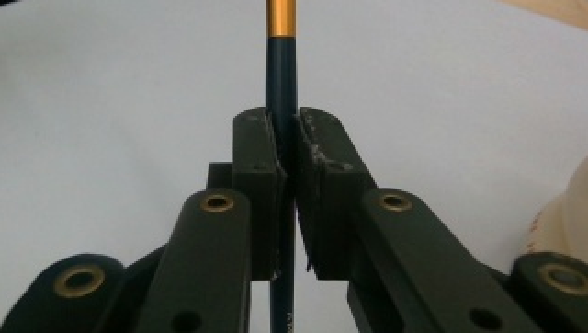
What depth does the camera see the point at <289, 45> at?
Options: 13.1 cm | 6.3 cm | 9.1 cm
9.1 cm
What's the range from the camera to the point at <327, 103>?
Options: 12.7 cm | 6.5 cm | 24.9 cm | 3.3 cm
24.9 cm
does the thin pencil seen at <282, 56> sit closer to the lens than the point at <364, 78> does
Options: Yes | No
Yes
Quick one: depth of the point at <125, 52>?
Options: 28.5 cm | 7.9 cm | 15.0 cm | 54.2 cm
28.5 cm
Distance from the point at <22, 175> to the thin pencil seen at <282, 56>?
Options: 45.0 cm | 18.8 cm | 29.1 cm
18.8 cm
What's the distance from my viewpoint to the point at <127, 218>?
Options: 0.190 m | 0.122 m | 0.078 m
0.190 m
